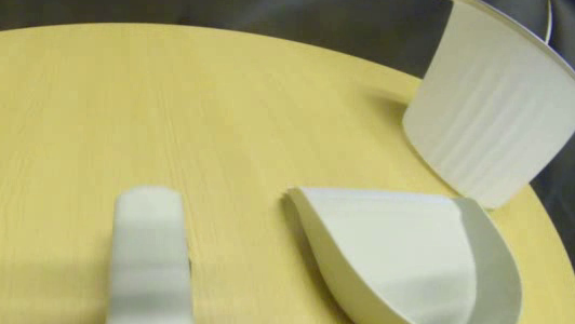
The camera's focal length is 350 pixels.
Question: Which is nearest the camera out of the point at (370,35) and the point at (130,302)? Use a full sentence.
Answer: In the depth comparison of the point at (370,35) and the point at (130,302), the closer one is the point at (130,302).

Question: Estimate depth: the point at (239,22). Use a full sentence.
Answer: The estimated depth of the point at (239,22) from the camera is 59.0 centimeters.

Question: the point at (209,231) vs the point at (357,14), which is further away
Use a full sentence.
Answer: Between the point at (209,231) and the point at (357,14), the one lying at greater depth is the point at (357,14).

Question: Say the depth of the point at (255,116). Use a full sentence.
Answer: From the lens, the point at (255,116) is about 36.7 centimeters away.

Question: Could you tell me how far apart the point at (209,231) and the point at (370,35) really are? Use a full sentence.
Answer: The straight-line distance between the point at (209,231) and the point at (370,35) is 63.7 centimeters.

Question: I need the actual distance from the point at (277,147) to the point at (357,14), not the on-screen one. Use a full sentence.
Answer: A straight line from the point at (277,147) to the point at (357,14) would be 48.7 centimeters long.

Question: Can you tell how far the point at (277,147) is from the camera? Use a full sentence.
Answer: The range from the camera to the point at (277,147) is 33.4 centimeters.

